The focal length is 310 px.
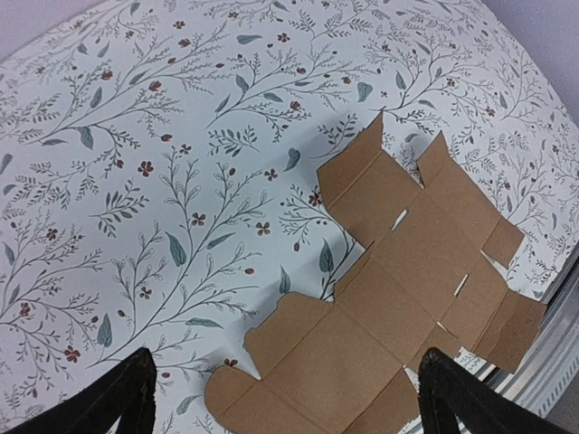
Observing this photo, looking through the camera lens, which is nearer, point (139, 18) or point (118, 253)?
point (118, 253)

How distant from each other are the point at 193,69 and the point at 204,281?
24.2cm

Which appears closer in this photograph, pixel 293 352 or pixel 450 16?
pixel 293 352

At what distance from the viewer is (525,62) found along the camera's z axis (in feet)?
1.405

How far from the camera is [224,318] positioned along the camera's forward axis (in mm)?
266

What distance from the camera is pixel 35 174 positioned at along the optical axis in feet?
0.898

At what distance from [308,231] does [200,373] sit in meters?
0.170

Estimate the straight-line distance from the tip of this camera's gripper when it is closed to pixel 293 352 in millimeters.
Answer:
185

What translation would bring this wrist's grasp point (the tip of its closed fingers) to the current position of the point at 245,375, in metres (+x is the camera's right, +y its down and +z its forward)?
(-0.037, 0.093, 0.155)

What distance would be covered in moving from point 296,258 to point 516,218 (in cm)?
30.0

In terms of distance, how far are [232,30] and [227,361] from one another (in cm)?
38.5

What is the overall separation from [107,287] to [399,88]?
1.328 feet

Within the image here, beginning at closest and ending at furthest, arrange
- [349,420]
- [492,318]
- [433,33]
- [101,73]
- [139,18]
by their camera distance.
[349,420], [492,318], [101,73], [139,18], [433,33]

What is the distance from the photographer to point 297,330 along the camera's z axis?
0.863ft

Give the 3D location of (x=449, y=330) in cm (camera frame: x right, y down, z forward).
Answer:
(17.4, 12.7, 28.3)

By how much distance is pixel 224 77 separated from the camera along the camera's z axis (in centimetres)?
32.8

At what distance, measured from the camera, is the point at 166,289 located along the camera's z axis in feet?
0.870

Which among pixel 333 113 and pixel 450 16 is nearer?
pixel 333 113

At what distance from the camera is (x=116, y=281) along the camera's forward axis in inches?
10.25

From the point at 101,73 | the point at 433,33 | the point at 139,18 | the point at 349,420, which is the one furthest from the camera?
the point at 433,33

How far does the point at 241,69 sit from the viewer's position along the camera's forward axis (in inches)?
13.14

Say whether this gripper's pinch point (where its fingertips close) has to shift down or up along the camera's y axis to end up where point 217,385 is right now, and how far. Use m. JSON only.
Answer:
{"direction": "down", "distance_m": 0.098}

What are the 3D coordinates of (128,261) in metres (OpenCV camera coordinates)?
(-0.153, 0.047, 0.267)

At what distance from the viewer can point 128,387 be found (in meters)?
0.080

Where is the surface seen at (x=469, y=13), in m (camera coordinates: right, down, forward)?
(0.355, -0.387, 0.439)

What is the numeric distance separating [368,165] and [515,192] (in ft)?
0.746

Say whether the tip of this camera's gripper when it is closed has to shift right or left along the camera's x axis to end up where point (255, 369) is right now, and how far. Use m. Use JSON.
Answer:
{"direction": "left", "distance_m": 0.029}
